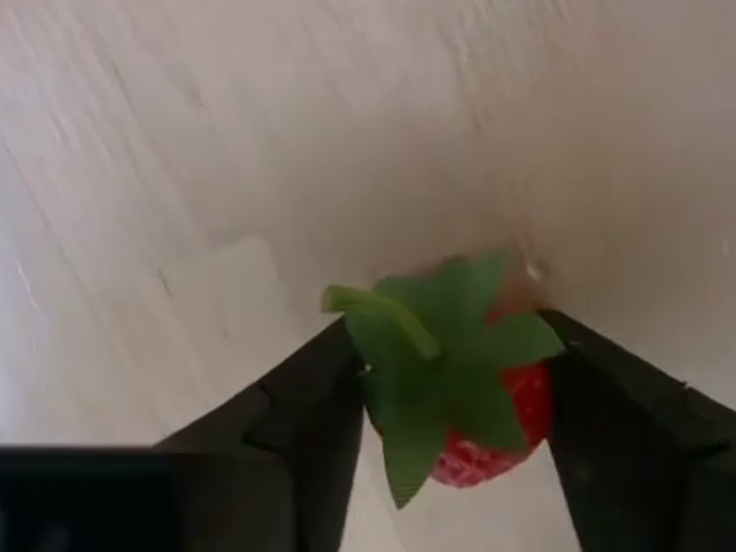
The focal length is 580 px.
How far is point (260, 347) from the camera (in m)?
0.116
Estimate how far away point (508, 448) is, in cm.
8.7
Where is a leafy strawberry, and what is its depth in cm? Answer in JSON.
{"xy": [455, 377], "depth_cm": 9.1}
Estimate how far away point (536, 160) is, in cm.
9.4
